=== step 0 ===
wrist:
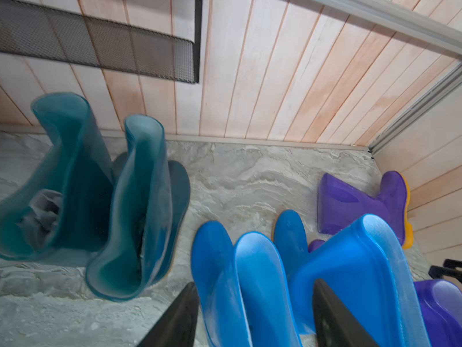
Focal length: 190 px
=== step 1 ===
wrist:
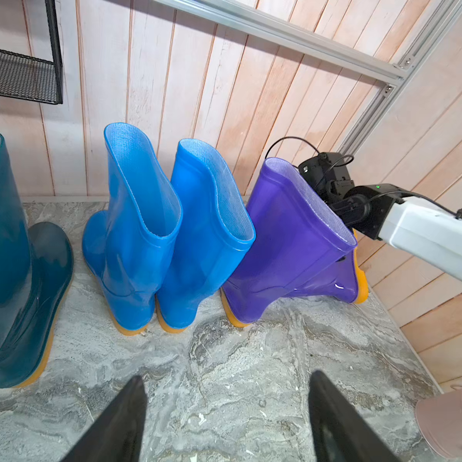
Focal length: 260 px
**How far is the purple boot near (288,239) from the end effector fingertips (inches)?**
The purple boot near (288,239) is 10.8 in away.

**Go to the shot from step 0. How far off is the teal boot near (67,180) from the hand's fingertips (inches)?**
It measures 7.3 in.

